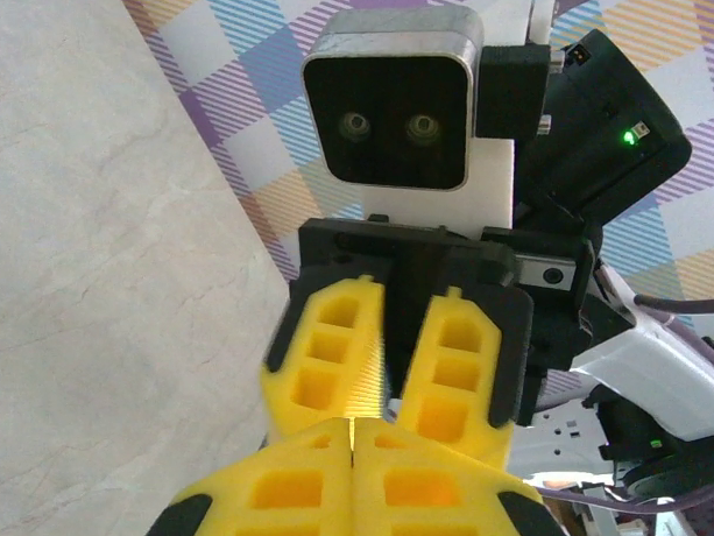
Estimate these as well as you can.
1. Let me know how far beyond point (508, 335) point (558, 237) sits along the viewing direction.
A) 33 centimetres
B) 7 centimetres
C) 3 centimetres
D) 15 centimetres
C
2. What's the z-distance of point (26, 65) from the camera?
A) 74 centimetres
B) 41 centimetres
B
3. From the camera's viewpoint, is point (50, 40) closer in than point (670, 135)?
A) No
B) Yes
A
